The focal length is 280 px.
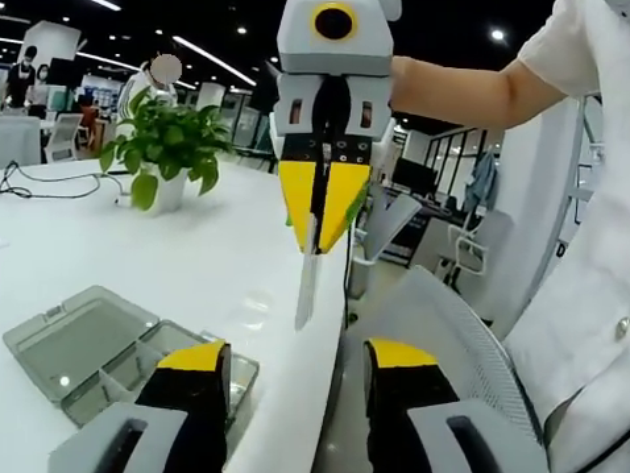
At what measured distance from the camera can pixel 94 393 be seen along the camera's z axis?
148 mm

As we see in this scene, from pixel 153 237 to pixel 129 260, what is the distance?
0.369 ft

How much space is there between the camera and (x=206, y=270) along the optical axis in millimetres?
458

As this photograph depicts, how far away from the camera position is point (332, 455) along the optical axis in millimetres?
203

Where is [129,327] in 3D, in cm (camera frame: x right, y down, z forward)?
(-19.8, 10.3, 24.1)

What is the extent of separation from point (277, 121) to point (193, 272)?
0.361 meters

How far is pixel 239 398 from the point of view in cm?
19.5

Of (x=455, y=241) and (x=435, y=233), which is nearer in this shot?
(x=455, y=241)

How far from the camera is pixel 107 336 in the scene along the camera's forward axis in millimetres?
214

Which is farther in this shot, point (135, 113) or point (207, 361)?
point (135, 113)

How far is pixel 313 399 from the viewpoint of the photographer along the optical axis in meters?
0.269

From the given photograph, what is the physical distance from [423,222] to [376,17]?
9.823ft

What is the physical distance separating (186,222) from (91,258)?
297mm

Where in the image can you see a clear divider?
[305,283]

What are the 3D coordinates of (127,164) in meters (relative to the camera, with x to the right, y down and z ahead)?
(-0.436, -0.165, 0.524)

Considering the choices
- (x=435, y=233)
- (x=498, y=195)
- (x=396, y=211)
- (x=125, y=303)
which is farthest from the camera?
(x=435, y=233)

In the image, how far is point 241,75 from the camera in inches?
188.96

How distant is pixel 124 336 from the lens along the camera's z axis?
0.225m
